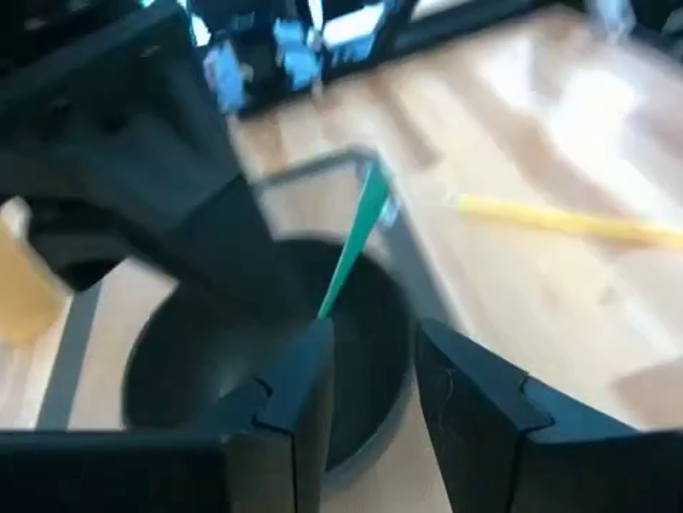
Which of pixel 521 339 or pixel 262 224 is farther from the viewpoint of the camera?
pixel 521 339

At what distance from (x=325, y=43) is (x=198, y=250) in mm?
544

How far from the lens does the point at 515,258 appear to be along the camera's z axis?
0.323 metres

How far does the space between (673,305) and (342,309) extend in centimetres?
19.6

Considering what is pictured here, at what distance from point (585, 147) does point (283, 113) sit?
0.326m

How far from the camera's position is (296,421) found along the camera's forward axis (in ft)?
0.200

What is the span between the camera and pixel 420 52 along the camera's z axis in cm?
57.1

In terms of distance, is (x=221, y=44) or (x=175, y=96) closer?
(x=175, y=96)

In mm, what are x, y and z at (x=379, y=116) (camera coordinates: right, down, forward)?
(40, -149, 493)

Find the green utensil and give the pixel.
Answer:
(353, 257)

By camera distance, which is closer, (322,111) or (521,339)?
(521,339)

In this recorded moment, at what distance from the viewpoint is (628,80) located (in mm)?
435

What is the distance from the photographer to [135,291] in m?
0.391

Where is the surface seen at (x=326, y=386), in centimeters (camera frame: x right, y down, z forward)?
(-0.3, 2.5, 8.7)

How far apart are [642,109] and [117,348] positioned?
0.480 metres

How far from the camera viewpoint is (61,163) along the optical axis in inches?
4.28

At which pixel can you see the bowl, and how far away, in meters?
(232, 372), 0.286 meters

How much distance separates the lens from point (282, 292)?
0.136 meters

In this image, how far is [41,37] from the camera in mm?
106
